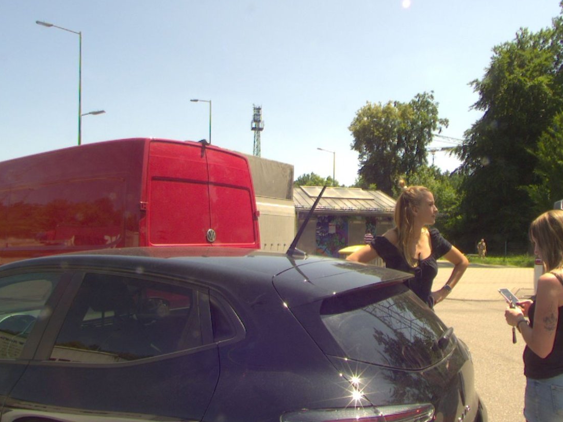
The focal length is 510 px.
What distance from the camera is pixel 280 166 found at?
932 centimetres

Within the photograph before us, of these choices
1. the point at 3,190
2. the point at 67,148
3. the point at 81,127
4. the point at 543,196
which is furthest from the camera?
the point at 543,196

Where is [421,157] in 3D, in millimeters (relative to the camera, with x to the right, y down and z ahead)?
(18119, -6541, 65295)

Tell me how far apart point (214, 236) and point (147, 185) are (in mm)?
899

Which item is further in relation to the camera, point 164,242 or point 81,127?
point 81,127

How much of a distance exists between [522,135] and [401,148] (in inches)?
645

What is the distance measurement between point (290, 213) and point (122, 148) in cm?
463

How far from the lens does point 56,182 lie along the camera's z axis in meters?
5.88

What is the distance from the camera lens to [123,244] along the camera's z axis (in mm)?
4975

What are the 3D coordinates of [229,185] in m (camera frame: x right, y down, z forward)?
(-0.60, -0.28, 5.87)

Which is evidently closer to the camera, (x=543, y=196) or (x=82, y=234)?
(x=82, y=234)

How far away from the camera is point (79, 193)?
5.55 meters

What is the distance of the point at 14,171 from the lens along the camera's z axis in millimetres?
6604

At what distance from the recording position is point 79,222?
18.0ft

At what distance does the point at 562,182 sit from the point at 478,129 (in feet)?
74.6

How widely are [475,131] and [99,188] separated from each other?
172 feet

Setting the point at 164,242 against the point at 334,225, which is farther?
the point at 334,225

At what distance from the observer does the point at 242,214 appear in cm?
598

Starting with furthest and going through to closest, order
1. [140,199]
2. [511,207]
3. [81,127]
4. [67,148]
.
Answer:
[511,207], [81,127], [67,148], [140,199]

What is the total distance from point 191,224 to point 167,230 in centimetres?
30

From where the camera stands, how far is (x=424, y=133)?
63.5m

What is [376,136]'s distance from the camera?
203 feet

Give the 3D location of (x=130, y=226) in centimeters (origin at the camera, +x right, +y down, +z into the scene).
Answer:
(-146, 15, 496)
